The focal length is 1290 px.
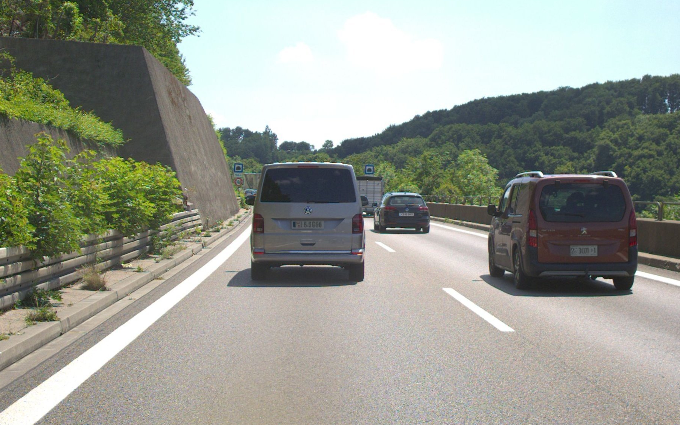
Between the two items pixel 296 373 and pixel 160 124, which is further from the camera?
pixel 160 124

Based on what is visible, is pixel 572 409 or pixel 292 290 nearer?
pixel 572 409

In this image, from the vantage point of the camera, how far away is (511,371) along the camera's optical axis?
11.0 meters

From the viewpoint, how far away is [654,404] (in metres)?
9.38

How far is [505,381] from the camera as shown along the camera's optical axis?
34.1ft

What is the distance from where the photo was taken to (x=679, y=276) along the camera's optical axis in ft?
76.1

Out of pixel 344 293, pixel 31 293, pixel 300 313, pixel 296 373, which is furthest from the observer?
pixel 344 293

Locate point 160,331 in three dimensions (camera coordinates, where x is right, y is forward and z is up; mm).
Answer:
(-1903, 13732, -1253)

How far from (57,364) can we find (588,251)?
9.69 meters

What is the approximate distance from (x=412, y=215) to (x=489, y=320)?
98.1ft

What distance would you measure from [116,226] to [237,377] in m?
10.8

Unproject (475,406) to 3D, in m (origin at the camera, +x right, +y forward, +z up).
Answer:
(0.96, 9.14, -1.36)

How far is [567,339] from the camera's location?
13398mm

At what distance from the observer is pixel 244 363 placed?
1135 centimetres

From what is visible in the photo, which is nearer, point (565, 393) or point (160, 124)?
point (565, 393)

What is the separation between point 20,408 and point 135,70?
31.4 meters

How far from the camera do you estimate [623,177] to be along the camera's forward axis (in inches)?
751

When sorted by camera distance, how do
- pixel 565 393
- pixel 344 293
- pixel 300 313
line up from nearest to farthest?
pixel 565 393
pixel 300 313
pixel 344 293

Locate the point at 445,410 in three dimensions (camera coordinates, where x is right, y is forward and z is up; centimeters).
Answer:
(72, 887, -135)

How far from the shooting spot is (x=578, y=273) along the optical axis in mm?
18722

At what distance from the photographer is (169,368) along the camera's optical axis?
429 inches

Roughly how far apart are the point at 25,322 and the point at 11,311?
53 centimetres

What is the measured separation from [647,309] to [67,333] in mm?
7759
